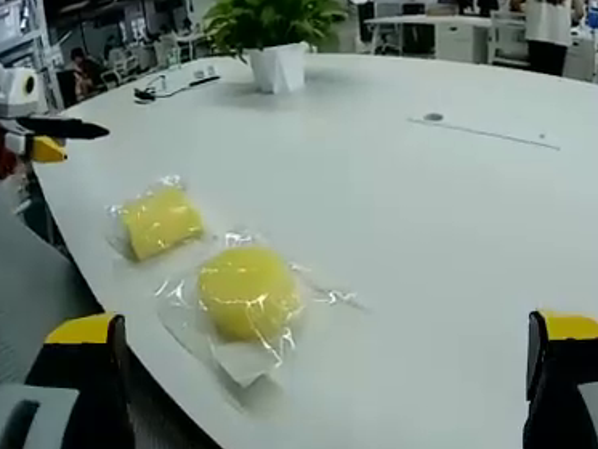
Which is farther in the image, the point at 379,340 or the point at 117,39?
the point at 117,39

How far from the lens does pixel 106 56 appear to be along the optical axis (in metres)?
5.073

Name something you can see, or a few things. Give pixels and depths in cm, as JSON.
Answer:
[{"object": "bagged round block", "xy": [244, 292], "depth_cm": 26.6}, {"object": "broad white meeting table", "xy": [486, 239], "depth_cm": 30.5}, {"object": "white pot", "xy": [279, 71], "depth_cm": 80.1}]

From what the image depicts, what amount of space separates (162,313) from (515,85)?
91.5 centimetres

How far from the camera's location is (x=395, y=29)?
3.444 metres

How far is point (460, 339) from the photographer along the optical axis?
22.8 centimetres

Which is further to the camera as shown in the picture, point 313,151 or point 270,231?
point 313,151

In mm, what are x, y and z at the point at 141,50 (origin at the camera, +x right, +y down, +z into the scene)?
(-3053, -3116, 5257)

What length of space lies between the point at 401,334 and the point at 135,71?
6634 millimetres

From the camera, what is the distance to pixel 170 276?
334 millimetres

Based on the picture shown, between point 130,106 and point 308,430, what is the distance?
1.174m

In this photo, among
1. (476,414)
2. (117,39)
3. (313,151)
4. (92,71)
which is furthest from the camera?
(117,39)

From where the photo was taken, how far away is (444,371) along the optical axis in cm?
21.0

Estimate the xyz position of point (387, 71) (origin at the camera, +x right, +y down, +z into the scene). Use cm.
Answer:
(26.5, -45.9, 92.2)

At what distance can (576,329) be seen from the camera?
7.3cm

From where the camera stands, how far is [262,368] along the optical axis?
0.237m

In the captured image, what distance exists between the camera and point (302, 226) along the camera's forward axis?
14.78 inches

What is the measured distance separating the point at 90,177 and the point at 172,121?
294mm
